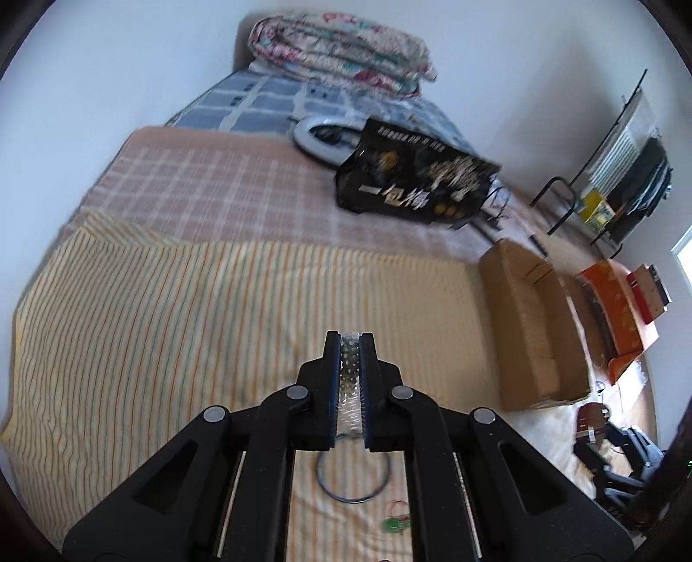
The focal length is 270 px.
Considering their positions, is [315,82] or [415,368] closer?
[415,368]

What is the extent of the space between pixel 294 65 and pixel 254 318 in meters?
0.961

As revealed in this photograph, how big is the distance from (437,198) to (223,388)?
0.372m

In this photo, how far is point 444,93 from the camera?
1.264 metres

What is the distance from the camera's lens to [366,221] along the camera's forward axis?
37.8 centimetres

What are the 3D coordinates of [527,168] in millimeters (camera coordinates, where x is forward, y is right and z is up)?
(1653, 1439, 831)

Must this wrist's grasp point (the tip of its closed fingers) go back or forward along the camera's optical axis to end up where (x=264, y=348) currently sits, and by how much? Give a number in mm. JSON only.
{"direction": "forward", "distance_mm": 96}

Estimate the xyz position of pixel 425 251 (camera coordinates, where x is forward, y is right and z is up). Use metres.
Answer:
(0.378, 0.114, 0.031)

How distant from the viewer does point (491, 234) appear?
485 millimetres

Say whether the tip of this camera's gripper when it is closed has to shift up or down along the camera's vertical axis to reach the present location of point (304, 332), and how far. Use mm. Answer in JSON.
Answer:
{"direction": "down", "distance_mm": 22}

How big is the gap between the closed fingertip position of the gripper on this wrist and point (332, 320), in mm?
138

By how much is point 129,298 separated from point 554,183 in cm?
239.4

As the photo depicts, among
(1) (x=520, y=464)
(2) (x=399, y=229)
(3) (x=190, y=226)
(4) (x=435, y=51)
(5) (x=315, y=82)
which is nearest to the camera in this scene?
(1) (x=520, y=464)

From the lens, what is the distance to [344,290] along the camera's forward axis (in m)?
0.292

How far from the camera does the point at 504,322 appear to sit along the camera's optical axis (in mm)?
303

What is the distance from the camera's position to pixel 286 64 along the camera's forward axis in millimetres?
740

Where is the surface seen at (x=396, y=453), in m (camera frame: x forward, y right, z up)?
(0.203, 0.046, -0.168)

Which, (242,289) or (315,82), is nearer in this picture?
(242,289)

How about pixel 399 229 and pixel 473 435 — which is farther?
pixel 399 229

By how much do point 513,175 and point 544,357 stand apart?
1958 millimetres

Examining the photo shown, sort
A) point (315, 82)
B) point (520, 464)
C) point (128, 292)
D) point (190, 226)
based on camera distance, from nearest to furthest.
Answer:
point (520, 464)
point (128, 292)
point (190, 226)
point (315, 82)

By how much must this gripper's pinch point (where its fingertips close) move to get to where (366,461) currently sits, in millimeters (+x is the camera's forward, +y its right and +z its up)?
(62, 17, -133)

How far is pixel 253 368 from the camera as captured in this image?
0.213 m

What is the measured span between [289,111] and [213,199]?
41.4cm

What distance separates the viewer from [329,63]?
764 mm

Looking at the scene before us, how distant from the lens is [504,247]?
377 mm

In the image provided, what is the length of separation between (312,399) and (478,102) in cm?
185.0
